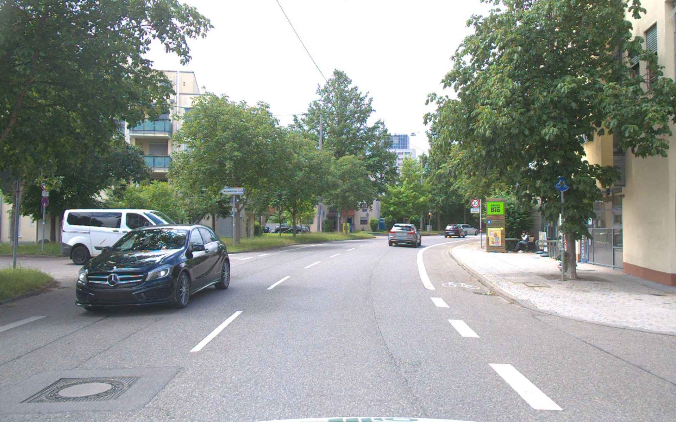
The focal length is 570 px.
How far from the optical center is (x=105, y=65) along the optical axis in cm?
1175

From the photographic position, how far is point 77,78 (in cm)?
1309

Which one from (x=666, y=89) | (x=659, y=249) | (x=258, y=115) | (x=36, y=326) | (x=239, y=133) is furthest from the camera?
(x=258, y=115)

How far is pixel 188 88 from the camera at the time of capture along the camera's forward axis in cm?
5240

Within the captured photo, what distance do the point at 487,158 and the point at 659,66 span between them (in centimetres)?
498

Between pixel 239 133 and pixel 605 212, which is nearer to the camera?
pixel 605 212

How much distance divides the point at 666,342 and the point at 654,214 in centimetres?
1016

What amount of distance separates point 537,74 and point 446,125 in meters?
3.59

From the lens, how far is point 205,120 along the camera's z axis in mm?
31282

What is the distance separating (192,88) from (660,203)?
44.0 m

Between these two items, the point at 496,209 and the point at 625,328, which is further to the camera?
the point at 496,209

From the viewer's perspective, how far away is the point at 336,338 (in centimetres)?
775

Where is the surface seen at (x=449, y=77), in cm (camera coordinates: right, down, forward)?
(316, -370, 1693)

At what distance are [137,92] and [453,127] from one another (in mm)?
8829

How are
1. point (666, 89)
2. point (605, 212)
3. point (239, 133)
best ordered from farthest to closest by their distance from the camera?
point (239, 133), point (605, 212), point (666, 89)

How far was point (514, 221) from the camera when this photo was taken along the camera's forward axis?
115ft

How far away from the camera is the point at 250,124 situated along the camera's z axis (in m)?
33.0

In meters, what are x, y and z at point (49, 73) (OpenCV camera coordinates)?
(-6.71, -2.92, 12.97)

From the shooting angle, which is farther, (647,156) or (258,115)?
(258,115)

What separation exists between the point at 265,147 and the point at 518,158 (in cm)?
2011

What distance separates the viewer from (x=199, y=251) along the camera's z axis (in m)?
10.9

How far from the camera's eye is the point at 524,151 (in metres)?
19.3

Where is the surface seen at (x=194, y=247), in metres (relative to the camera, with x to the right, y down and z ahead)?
(-2.89, 0.74, 11.04)
